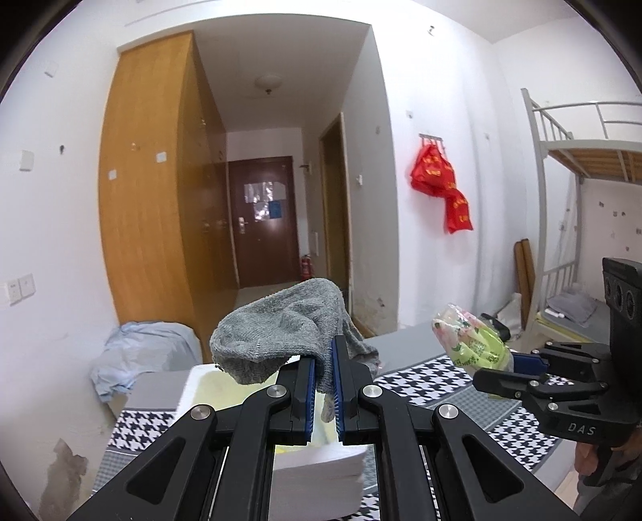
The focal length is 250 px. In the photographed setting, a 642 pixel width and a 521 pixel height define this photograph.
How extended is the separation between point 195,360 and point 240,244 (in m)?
2.737

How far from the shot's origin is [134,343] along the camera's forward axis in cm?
104.6

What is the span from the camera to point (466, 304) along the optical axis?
5.642ft

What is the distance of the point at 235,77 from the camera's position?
1687 mm

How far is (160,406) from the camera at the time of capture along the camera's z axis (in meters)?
0.387

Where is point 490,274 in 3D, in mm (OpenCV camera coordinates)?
(1403, -39, 1733)

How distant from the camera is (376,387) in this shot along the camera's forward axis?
8.0cm

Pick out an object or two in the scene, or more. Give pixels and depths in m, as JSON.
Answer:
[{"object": "white foam box", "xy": [189, 391], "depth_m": 0.233}, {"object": "grey knitted sock", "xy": [281, 337], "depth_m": 0.112}]

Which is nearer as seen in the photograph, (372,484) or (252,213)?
(372,484)

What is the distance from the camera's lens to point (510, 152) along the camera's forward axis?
5.060 feet

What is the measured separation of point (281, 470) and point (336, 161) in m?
2.890

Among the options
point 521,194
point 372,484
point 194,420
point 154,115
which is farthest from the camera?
point 521,194

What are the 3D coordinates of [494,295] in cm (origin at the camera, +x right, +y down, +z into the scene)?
(151.9, 14.8, 181.0)

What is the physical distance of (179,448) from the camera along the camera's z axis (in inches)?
1.99

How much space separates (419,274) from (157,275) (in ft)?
5.342

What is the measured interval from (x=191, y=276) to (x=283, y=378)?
1.498m

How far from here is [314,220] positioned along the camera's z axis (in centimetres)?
343.0

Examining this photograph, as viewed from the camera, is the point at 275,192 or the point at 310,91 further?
the point at 275,192
